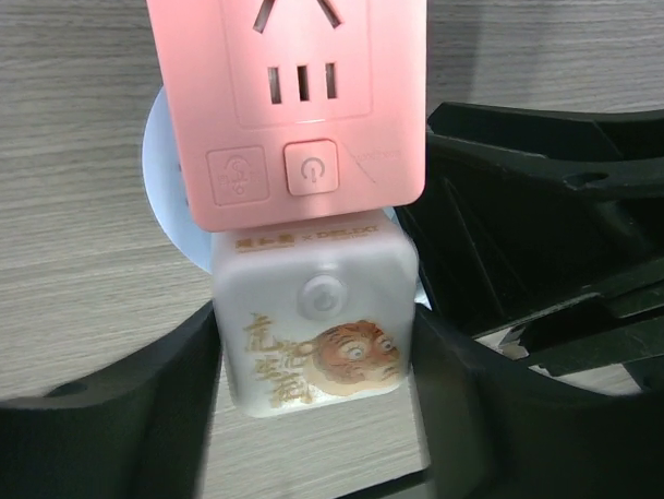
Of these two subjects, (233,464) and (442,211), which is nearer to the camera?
(442,211)

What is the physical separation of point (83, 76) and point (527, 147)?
166mm

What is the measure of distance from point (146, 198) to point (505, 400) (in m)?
0.159

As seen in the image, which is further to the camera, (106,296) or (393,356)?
(106,296)

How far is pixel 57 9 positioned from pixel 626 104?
0.922ft

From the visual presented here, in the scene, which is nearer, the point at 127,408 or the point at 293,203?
the point at 127,408

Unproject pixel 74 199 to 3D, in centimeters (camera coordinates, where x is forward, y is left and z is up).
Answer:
(17.0, 10.3, 2.0)

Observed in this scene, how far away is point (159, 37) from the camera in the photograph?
8.4 centimetres

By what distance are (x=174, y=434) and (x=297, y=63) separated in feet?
0.283

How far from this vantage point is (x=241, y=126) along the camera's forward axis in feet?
0.309

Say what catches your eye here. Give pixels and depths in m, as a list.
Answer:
- white tiger-print block (314, 315): 0.112 m

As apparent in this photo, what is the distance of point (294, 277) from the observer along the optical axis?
0.106 m

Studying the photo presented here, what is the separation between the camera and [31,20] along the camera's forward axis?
0.141m

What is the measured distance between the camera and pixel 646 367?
0.401ft

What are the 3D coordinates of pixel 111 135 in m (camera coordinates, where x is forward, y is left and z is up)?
(0.165, 0.085, 0.044)

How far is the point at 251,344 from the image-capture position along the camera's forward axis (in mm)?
113

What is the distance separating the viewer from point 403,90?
9.9cm

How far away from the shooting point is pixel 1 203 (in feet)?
0.532
